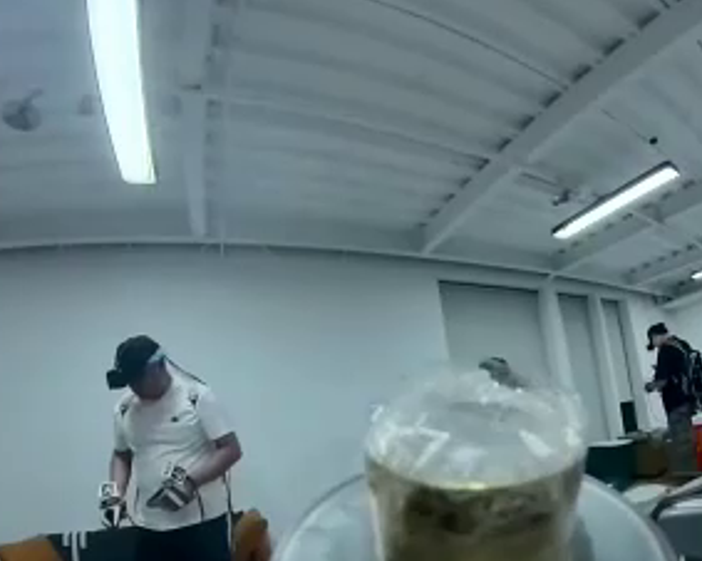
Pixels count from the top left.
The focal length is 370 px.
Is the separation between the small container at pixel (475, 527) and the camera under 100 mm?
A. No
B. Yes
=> B
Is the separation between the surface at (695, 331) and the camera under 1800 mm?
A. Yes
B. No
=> B
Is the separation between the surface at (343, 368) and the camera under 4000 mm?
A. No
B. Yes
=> B
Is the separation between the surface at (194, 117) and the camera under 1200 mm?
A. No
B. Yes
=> A
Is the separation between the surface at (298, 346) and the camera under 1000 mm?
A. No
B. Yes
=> A
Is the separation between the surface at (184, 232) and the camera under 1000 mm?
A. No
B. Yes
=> A
